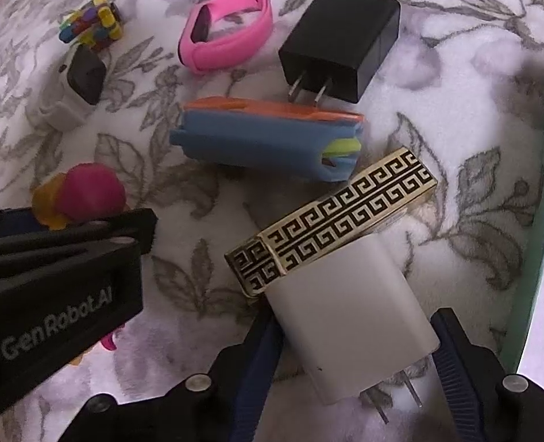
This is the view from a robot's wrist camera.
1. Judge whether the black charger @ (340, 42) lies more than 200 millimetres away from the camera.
No
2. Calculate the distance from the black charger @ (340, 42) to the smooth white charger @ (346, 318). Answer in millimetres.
112
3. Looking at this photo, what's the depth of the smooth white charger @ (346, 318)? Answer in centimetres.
9.8
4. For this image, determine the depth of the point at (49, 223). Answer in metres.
0.125
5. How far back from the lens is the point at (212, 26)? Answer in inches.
7.7
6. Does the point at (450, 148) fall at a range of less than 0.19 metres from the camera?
Yes
